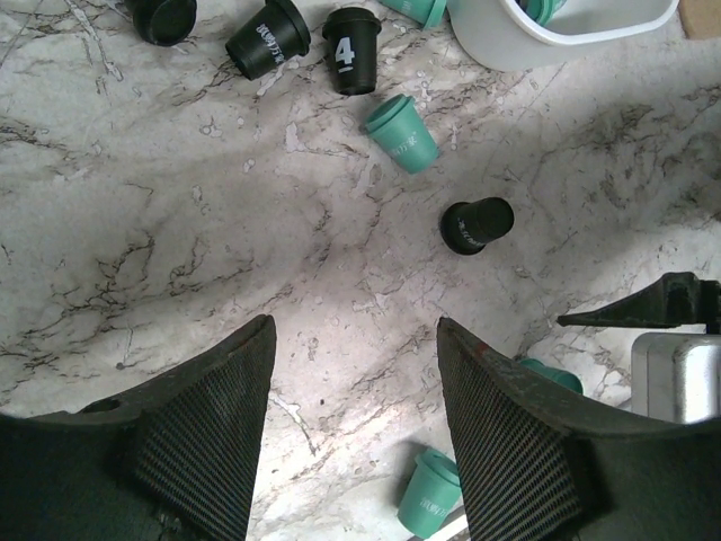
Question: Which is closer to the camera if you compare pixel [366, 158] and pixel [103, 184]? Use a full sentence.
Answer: In this photo, of pixel [366, 158] and pixel [103, 184], the one closer to the camera is pixel [103, 184].

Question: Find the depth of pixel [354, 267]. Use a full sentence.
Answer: The picture puts pixel [354, 267] at a depth of 280 millimetres.

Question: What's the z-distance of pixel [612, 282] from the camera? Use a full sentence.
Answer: The range from the camera to pixel [612, 282] is 350 millimetres.

